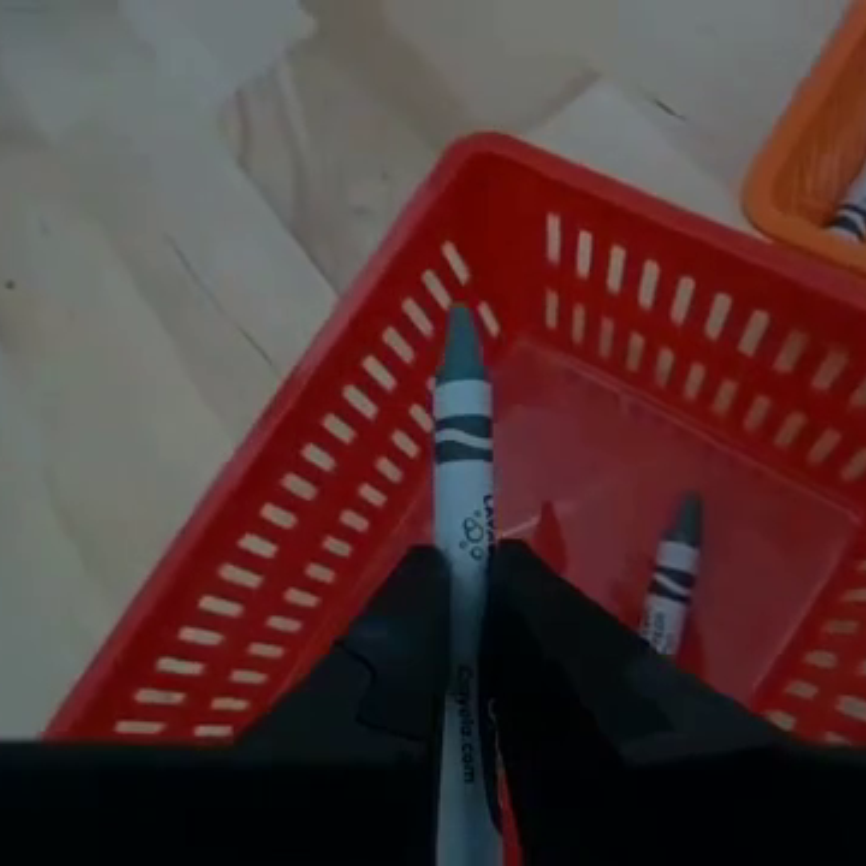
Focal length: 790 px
Operator: Which way is the red basket at (x=337, y=503) from the fingertips, left or right, and how far? No need to be exact.
Robot: 2 centimeters to the left
Operator: fingertips to the red basket at (x=337, y=503), forward component along the gripper's axis only? No need to be exact.
Robot: Approx. 6 centimeters
Operator: Which one, up or down in the camera frame, makes the tool point straight at the grey crayon at (x=458, y=503)?
Robot: Up
